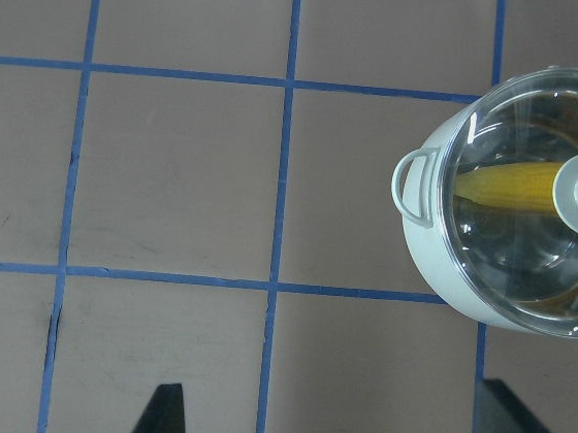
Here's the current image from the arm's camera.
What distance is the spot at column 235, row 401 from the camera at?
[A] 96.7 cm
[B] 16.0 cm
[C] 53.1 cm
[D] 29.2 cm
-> [C]
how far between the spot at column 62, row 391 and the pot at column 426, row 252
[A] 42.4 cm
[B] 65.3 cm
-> [A]
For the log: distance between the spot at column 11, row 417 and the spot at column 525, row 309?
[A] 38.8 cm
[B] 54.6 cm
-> [B]
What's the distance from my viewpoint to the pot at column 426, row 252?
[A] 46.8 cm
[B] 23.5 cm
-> [A]
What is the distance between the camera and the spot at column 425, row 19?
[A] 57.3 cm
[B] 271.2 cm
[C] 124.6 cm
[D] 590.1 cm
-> [A]
